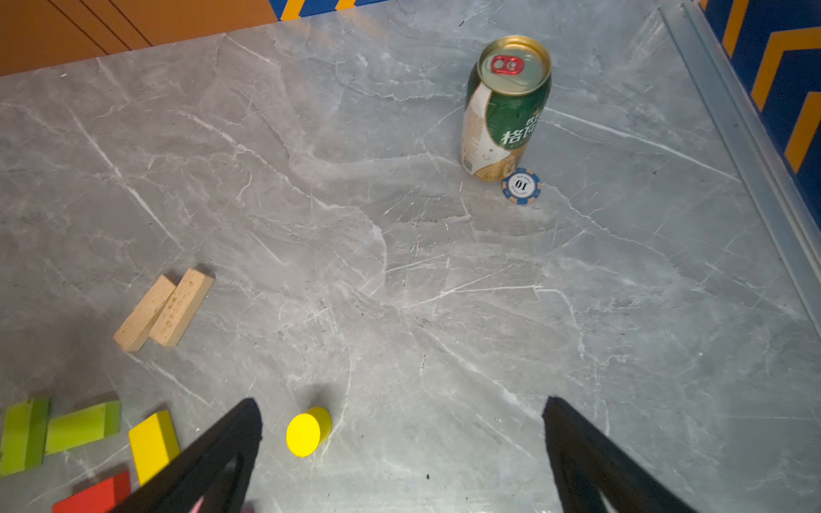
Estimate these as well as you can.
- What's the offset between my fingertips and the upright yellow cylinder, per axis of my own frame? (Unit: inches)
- 3 inches left, 6 inches down and 4 inches forward.
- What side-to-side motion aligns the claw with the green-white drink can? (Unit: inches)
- Roughly 3 inches right.
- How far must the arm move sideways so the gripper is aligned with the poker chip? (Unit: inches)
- Estimate: 5 inches right.
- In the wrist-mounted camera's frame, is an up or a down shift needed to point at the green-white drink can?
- In the picture, up.
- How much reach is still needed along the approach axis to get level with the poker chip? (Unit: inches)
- Approx. 10 inches.
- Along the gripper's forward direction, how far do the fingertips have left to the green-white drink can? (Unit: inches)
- 7 inches along the approach axis.
